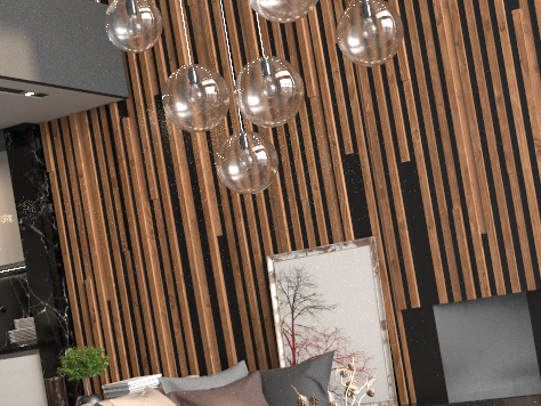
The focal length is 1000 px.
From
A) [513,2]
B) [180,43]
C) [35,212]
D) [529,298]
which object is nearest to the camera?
[513,2]

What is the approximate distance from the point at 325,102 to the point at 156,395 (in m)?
2.00

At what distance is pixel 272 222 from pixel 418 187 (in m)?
0.97

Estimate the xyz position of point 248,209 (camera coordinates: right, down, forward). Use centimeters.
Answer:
(-14, 4, 622)

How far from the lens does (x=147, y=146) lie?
656cm

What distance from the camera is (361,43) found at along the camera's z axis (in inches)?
139

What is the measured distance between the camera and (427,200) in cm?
568

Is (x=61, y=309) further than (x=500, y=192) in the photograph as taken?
Yes

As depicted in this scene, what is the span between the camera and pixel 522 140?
542 cm

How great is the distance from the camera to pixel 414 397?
5.73 m

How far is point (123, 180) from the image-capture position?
6.66 meters

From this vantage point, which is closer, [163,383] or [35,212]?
[163,383]

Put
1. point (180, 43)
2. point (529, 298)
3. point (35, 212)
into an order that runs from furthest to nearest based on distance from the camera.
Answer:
point (35, 212), point (180, 43), point (529, 298)

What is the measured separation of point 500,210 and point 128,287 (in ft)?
8.43

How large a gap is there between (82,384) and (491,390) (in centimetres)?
283

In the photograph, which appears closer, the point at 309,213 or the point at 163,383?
the point at 163,383

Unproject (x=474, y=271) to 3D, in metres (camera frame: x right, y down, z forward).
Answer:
(1.14, 0.39, 5.57)

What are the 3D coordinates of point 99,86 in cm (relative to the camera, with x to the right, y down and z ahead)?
(-107, -73, 639)

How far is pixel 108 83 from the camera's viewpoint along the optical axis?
21.3ft

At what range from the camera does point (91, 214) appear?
6.80 m

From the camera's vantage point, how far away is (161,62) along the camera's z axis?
651 centimetres

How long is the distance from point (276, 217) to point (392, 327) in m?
1.00

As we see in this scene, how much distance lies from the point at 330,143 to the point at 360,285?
865 mm
